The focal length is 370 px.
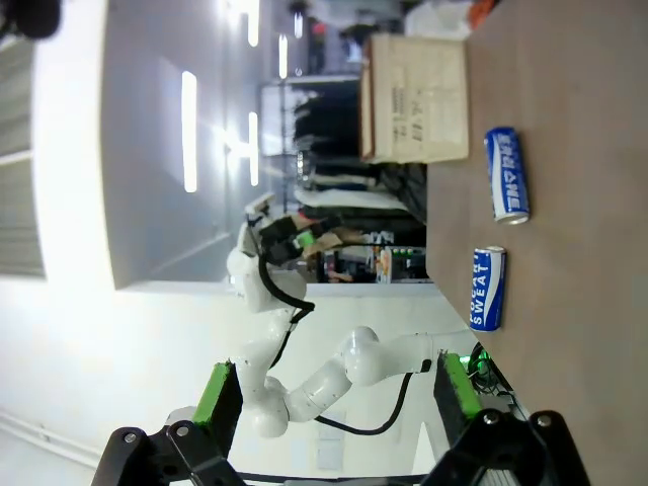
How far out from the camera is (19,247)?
218.7 cm

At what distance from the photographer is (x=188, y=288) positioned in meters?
1.952

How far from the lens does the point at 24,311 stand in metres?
1.942

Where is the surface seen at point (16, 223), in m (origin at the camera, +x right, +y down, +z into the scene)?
(-2.434, -0.215, 2.155)

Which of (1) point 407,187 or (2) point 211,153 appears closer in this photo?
(1) point 407,187

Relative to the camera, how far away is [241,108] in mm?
3709

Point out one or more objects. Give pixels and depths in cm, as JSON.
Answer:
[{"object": "basket", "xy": [415, 98], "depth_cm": 68.3}]

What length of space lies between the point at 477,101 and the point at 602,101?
39.5 cm

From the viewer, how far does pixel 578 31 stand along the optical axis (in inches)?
10.90

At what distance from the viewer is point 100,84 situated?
5.433 ft

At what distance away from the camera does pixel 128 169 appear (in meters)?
2.021

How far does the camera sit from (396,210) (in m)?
1.888

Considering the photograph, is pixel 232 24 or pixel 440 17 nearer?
pixel 440 17

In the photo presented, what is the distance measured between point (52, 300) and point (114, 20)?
1802 mm

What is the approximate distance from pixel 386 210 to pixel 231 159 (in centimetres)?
241.7

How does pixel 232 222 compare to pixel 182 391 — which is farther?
pixel 232 222

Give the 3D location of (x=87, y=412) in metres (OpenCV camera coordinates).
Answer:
(-1.724, 1.163, 2.079)

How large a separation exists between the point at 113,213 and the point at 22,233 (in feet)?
3.809
